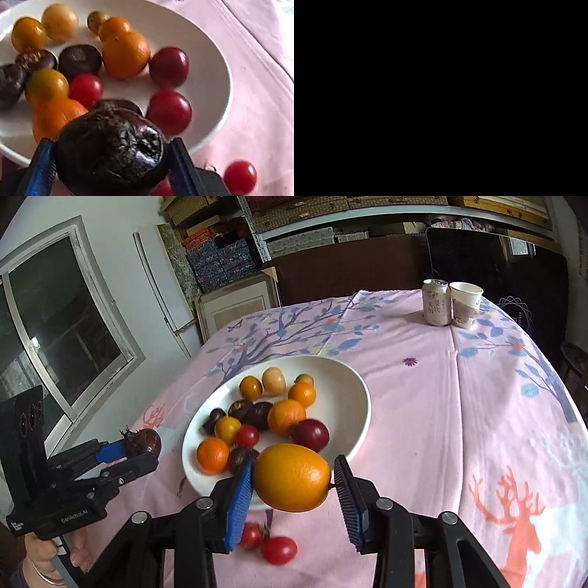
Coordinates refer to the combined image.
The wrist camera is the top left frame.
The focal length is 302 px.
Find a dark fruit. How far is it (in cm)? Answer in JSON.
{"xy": [111, 158], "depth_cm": 9.9}
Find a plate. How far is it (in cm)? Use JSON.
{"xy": [212, 48], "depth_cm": 30.6}
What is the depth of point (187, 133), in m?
0.242
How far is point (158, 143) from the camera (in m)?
0.108
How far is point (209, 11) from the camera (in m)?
0.439
